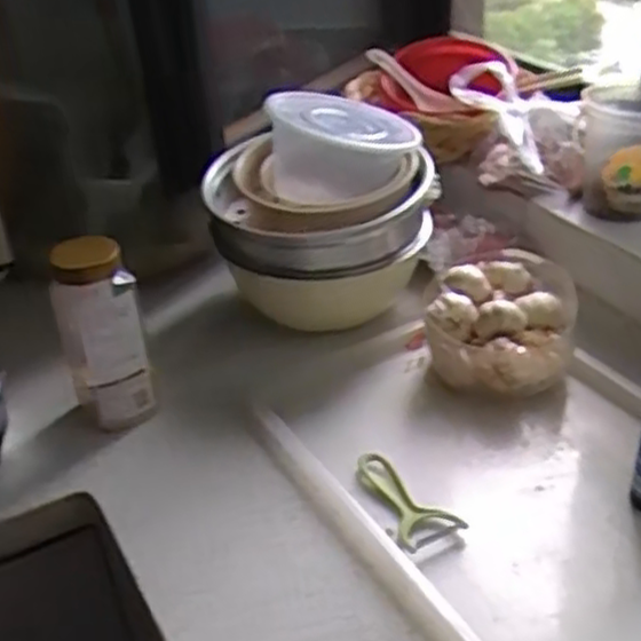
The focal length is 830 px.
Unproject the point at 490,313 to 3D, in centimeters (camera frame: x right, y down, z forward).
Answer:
(17.6, -0.8, 85.5)

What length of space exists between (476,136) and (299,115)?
270 mm

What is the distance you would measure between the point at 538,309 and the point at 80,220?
0.580 meters

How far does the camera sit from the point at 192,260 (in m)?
1.120

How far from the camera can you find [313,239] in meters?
0.870

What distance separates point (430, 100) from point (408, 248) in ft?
1.116

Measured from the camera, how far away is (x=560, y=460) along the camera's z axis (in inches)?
31.21

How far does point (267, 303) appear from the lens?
0.950 meters

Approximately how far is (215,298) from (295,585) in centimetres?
44.5

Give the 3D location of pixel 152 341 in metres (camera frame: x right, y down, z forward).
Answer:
(-0.206, 0.026, 1.025)

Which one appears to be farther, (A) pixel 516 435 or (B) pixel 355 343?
(B) pixel 355 343

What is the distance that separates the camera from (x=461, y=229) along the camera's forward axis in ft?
3.271

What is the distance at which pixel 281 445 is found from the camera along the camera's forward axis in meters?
0.825

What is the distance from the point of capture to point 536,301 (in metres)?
0.891

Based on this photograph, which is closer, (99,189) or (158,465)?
(158,465)

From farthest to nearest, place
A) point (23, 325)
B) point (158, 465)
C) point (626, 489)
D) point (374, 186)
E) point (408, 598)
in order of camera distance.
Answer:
point (23, 325)
point (374, 186)
point (158, 465)
point (626, 489)
point (408, 598)

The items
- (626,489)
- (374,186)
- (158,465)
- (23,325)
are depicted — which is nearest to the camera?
(626,489)

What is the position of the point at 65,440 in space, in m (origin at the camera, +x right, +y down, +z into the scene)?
(-0.264, 0.124, 0.868)

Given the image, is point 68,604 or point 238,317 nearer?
point 68,604

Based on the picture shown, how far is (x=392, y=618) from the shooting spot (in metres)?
0.665

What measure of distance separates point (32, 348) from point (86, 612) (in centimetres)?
33.0

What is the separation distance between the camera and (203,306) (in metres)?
1.041

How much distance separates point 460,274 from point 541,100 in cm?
31.3
